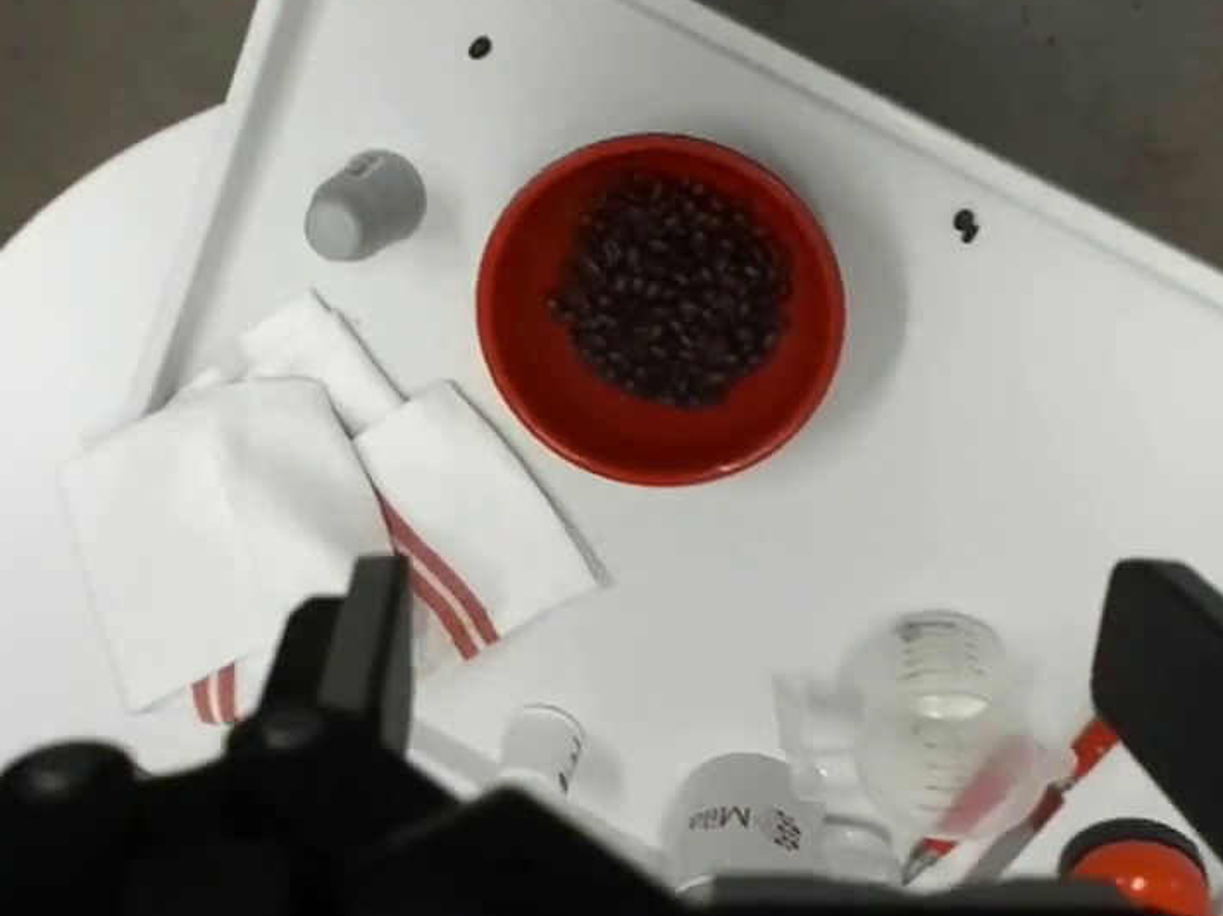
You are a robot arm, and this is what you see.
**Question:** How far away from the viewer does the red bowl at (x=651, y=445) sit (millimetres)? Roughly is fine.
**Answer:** 605 millimetres

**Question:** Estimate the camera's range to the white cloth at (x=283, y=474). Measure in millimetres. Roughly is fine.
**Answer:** 648 millimetres

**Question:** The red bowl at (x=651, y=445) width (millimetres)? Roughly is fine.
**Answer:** 162 millimetres

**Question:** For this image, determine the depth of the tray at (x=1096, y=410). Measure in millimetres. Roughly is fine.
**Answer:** 583 millimetres

